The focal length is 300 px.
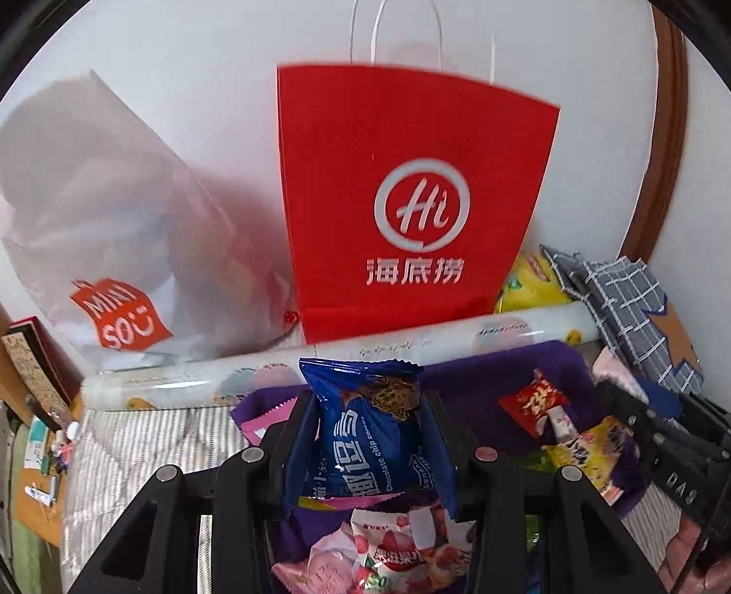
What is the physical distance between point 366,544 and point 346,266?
0.719ft

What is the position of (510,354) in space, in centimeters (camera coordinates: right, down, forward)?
(14.6, 5.6, 27.0)

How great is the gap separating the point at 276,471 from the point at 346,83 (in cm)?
21.6

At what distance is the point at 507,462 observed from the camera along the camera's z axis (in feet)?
0.217

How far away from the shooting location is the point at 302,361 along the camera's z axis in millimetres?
125

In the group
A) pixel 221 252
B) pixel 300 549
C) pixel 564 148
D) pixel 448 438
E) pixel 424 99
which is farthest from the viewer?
pixel 564 148

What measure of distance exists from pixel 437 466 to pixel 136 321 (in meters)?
0.253

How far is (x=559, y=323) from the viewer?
11.84 inches

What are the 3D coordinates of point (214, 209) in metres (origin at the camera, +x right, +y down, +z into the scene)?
(-0.138, -0.083, 0.240)

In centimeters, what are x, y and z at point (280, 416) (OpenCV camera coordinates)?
(-5.9, 8.2, 18.7)

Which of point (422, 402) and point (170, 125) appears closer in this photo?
point (422, 402)

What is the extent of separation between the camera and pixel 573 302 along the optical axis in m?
0.333

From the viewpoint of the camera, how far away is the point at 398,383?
117 millimetres

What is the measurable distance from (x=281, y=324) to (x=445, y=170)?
227 mm

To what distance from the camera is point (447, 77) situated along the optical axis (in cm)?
16.6

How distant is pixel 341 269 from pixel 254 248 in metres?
0.099

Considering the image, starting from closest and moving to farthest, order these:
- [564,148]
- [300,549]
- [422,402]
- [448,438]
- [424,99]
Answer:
[448,438], [422,402], [300,549], [424,99], [564,148]

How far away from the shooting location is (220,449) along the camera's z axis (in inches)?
8.43

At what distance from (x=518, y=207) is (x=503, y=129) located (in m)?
0.079

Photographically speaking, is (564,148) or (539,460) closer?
(539,460)

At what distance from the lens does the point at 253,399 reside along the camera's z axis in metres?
0.216

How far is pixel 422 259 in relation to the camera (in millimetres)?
268

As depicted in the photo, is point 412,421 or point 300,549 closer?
point 412,421
